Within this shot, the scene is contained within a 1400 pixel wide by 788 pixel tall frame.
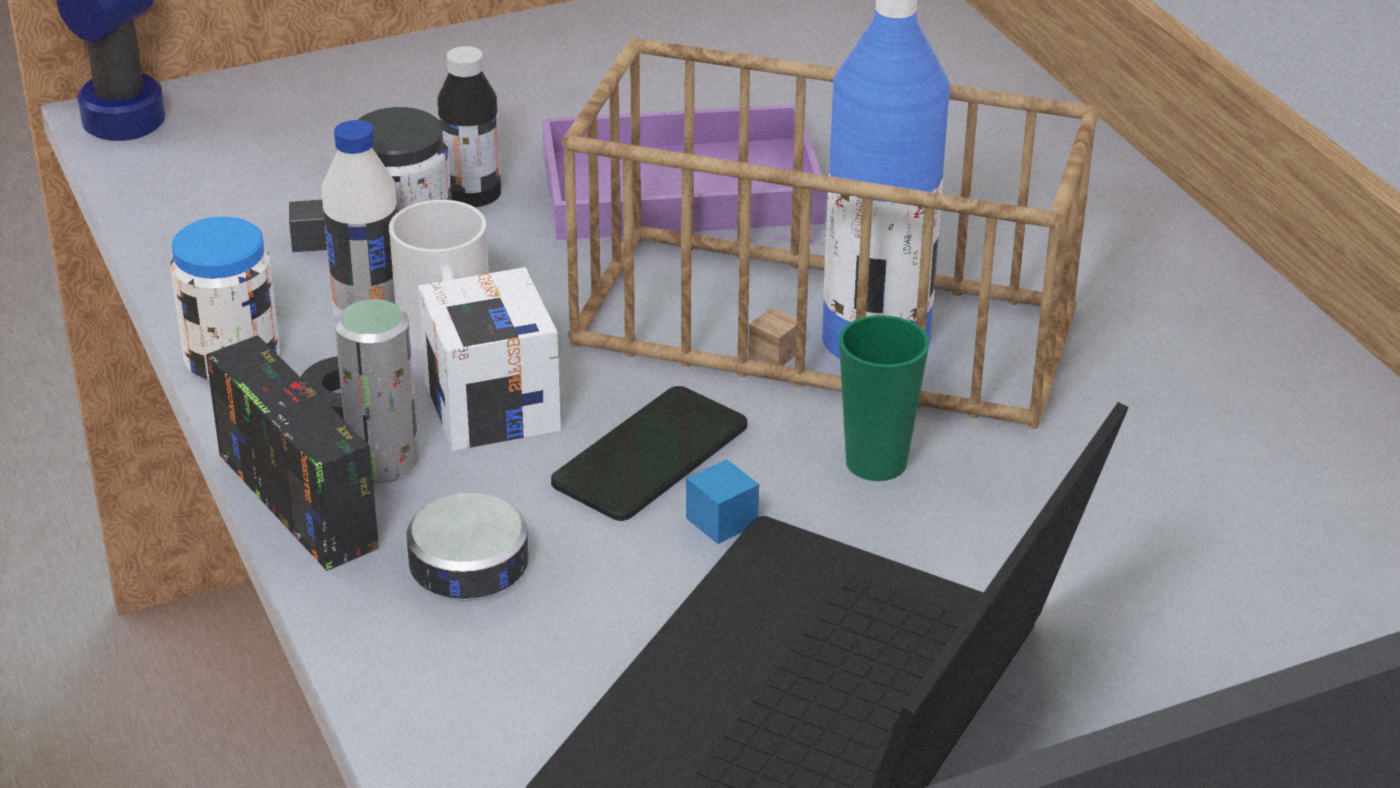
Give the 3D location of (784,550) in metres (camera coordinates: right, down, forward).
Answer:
(0.060, 0.111, 1.746)

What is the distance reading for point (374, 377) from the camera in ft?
5.783

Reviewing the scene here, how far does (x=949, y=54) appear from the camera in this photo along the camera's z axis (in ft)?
7.772

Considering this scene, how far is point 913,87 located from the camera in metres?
1.809

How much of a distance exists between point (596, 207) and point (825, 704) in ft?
1.687

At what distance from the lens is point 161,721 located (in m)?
2.510

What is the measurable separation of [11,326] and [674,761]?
1.758 meters

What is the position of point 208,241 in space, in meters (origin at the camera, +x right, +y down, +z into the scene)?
(-0.377, -0.117, 1.880)

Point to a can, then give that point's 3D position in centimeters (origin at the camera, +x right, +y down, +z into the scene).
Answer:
[379, 384], at (-23.1, -0.7, 176.7)

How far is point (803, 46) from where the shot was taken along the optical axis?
93.70 inches

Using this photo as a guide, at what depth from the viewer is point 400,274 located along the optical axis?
6.340ft

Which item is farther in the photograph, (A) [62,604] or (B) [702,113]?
(A) [62,604]

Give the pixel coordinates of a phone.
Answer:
(648, 453)

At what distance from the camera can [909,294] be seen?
1.911 metres

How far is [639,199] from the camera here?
2.070m

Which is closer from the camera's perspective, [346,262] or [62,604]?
[346,262]

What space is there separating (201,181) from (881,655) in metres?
0.845

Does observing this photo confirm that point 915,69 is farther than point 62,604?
No

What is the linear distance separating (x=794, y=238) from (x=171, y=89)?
0.649m
